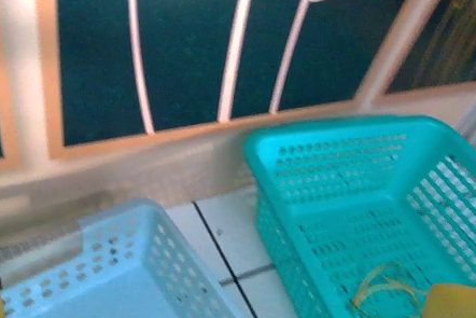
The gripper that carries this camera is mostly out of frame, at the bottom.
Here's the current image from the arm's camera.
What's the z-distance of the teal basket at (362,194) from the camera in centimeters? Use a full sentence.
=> Looking through the camera, the teal basket is about 50.2 cm away.
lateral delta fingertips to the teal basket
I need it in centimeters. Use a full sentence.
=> The left-right offset of the teal basket with respect to the end effector is 18.1 cm to the right.
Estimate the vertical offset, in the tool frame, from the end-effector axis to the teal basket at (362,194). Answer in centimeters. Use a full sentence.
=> In the tool frame, the vertical correction needed to align with the teal basket at (362,194) is 19.9 cm down.
